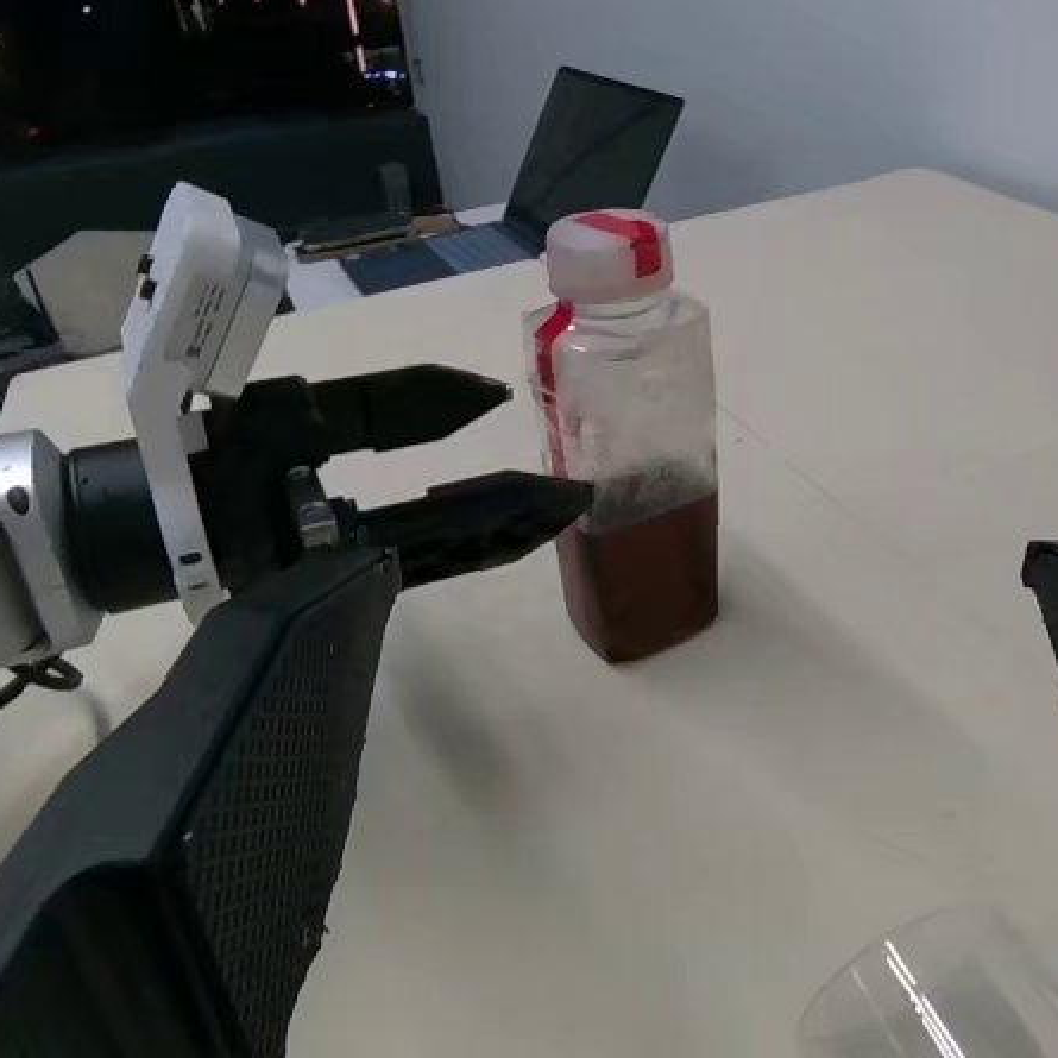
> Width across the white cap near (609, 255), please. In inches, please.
1.4 in
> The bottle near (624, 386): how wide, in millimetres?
55 mm
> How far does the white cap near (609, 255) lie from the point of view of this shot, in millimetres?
260 mm
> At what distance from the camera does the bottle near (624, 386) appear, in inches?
11.0 in
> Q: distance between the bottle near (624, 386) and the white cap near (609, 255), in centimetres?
3.9 cm
